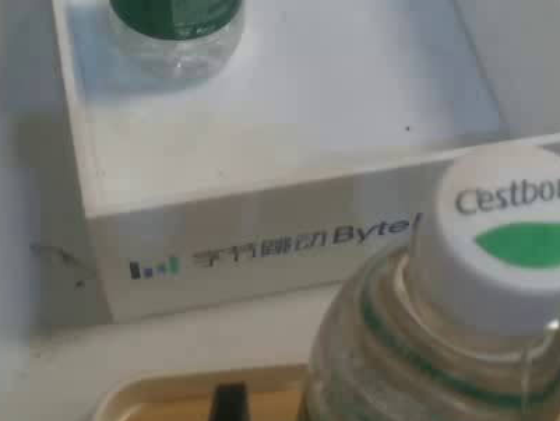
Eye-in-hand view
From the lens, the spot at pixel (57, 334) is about 32.9 cm away.
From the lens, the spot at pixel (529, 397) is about 16.5 cm away.
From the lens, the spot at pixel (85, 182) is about 27.8 cm away.
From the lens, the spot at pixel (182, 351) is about 32.9 cm away.
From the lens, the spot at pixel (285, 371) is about 31.5 cm away.
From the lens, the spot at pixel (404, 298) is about 16.0 cm away.
